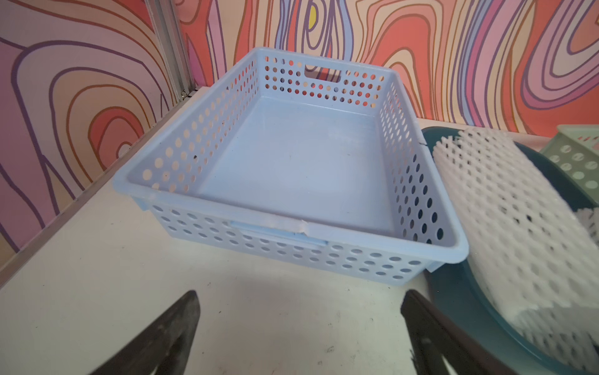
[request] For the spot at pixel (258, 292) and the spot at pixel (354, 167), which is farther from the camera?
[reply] the spot at pixel (354, 167)
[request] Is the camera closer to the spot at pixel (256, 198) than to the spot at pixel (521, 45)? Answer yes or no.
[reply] yes
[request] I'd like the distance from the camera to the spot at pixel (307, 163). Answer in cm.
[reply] 30.2 cm
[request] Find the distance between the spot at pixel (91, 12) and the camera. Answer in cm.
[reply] 27.0 cm
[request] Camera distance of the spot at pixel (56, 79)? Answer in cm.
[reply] 24.4 cm
